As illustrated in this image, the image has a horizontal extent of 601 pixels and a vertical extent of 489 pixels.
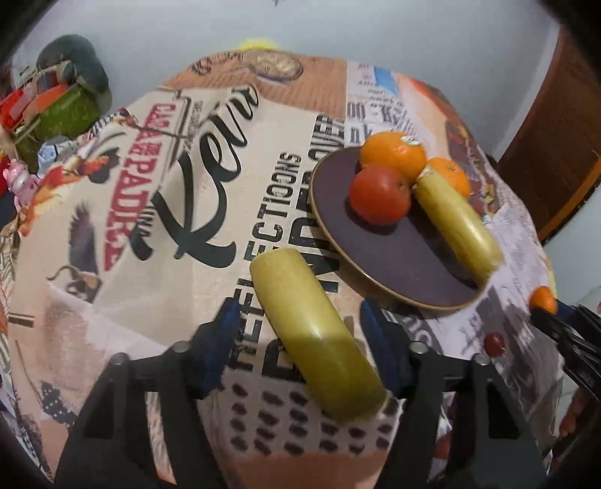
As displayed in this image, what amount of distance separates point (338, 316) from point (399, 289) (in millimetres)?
49

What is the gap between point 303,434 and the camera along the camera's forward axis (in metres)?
0.10

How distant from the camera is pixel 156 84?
2.805ft

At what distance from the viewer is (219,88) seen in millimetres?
280

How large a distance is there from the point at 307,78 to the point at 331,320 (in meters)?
0.42

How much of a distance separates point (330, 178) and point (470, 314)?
0.18m

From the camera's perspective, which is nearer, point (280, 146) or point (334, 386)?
point (334, 386)

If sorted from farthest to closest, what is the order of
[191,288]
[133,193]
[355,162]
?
[355,162] → [133,193] → [191,288]

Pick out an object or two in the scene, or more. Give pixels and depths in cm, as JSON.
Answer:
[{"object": "yellow-green cut stalk", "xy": [316, 334], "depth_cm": 11.8}]

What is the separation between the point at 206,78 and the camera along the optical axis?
11.46 inches

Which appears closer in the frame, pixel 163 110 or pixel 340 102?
pixel 163 110

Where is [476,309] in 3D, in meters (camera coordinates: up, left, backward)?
(-0.062, -0.161, -0.160)

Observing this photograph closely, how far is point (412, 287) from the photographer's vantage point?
5.96 inches

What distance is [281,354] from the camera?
130mm

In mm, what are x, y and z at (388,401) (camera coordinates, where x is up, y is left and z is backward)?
(-103, -57, -115)

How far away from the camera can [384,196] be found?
0.16 metres

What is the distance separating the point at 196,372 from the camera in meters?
0.06

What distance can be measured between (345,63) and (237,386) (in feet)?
1.99
